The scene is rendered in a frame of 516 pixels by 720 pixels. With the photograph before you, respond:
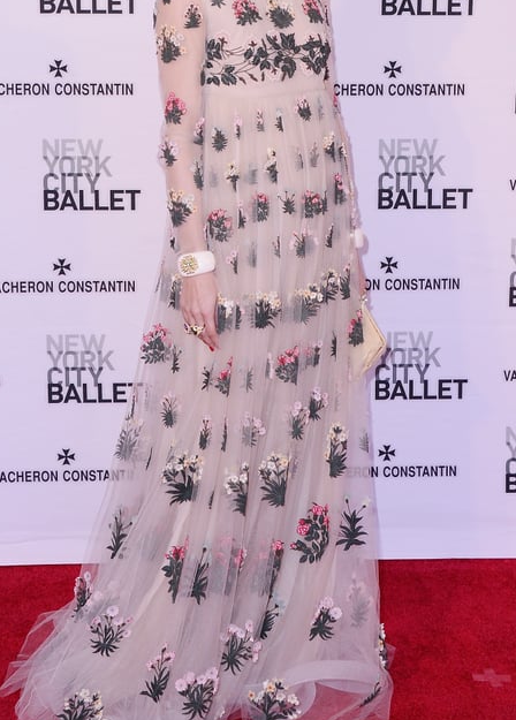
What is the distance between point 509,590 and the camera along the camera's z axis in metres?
3.46

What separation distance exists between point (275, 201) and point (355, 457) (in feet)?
2.37

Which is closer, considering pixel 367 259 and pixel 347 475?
pixel 347 475

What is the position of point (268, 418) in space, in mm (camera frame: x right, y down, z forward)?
(26, 139, 2557)

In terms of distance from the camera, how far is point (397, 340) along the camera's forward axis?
3.58 metres

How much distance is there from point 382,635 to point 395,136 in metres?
1.55

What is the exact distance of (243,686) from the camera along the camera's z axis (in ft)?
8.63

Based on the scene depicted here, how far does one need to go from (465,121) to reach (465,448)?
1109 millimetres

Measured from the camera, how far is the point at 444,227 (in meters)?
3.49

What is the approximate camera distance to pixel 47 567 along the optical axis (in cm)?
360

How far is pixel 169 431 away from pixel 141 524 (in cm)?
24

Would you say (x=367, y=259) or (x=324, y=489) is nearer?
(x=324, y=489)

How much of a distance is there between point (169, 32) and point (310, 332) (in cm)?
76

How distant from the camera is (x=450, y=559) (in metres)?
3.72

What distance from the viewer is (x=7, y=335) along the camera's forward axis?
3.45 m

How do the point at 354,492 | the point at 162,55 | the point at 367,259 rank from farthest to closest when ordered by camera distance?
the point at 367,259
the point at 354,492
the point at 162,55

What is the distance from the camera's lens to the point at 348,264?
265 centimetres

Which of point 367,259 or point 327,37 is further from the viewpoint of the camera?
point 367,259

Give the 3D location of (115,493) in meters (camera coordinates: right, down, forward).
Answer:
(-0.35, 0.33, 2.66)

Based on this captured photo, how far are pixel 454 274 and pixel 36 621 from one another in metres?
1.71

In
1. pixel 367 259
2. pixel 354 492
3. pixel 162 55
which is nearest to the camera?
pixel 162 55

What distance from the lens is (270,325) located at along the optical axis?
246cm

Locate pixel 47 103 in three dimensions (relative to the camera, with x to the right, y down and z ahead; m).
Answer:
(-0.66, -0.80, 3.26)
